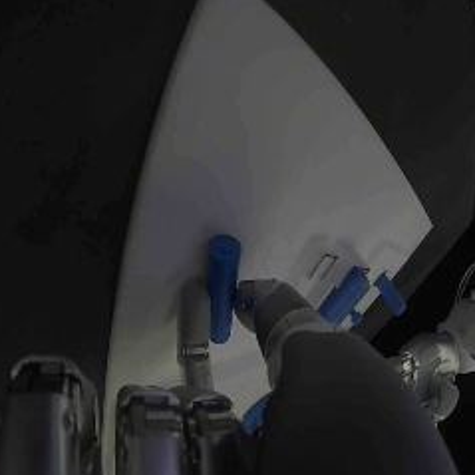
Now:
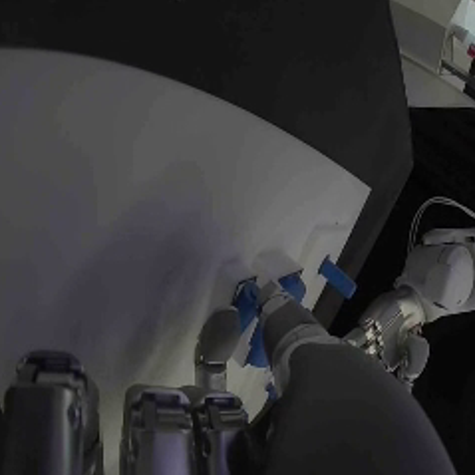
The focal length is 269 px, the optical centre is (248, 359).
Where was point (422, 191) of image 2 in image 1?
out of view
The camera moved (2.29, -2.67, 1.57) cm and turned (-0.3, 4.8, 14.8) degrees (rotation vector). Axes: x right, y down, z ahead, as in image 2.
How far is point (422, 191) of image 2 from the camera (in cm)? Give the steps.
Match in image 1: out of view, so can't triangulate
Estimated depth: about 89.4 cm
